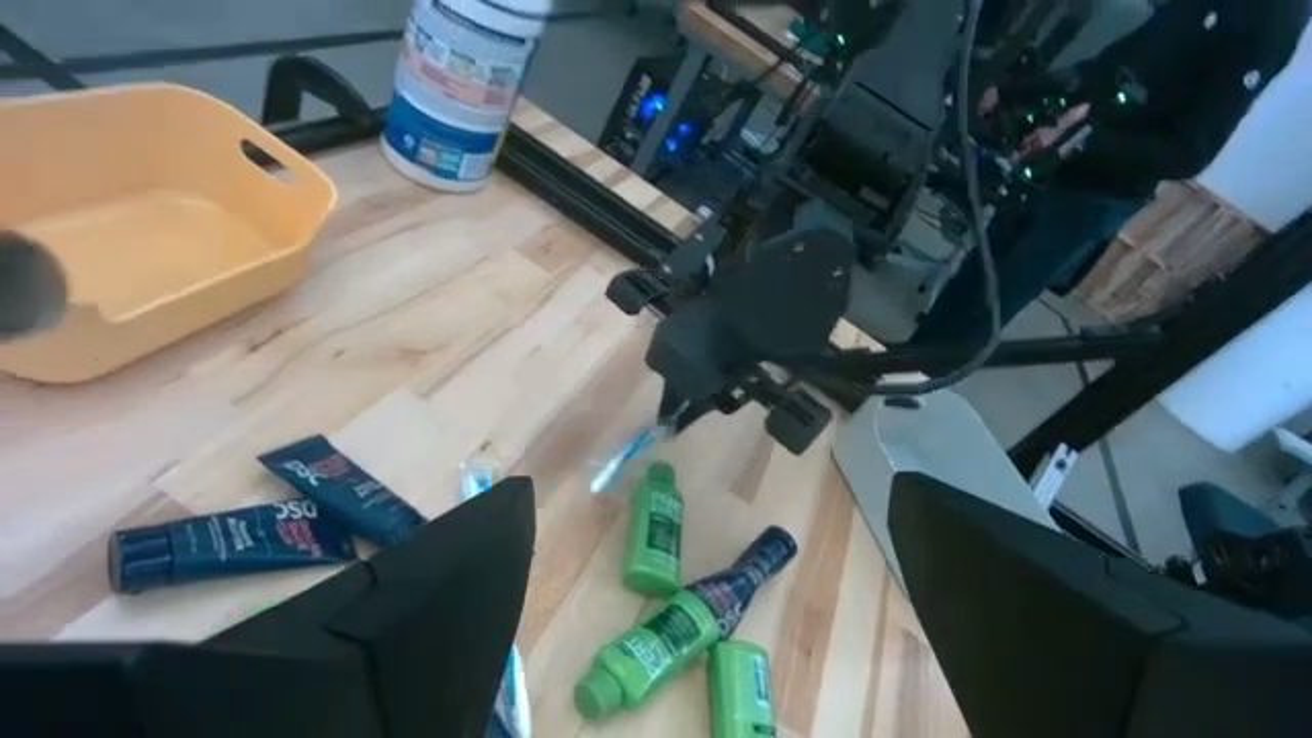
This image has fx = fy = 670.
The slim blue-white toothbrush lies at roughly 508 mm from the camera.
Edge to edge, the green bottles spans 36 mm.
